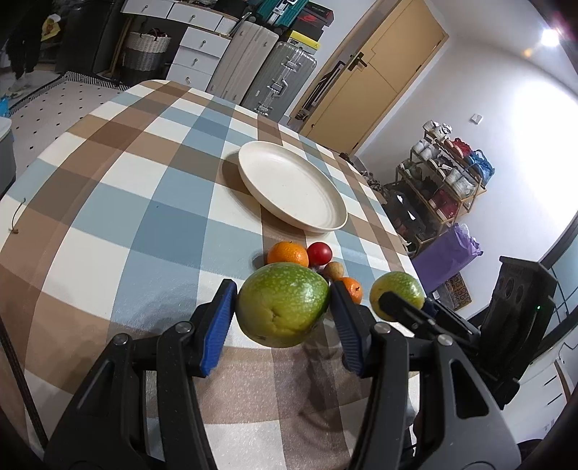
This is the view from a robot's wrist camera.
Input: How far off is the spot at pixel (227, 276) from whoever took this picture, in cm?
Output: 19.6 centimetres
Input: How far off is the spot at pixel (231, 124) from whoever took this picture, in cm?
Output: 42.2 centimetres
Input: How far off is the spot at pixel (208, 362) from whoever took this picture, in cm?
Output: 7.0 centimetres
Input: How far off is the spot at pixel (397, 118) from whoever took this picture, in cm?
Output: 213.1 centimetres
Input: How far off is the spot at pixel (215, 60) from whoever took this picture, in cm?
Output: 123.8 centimetres
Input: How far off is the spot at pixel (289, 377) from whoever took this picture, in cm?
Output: 15.8 centimetres
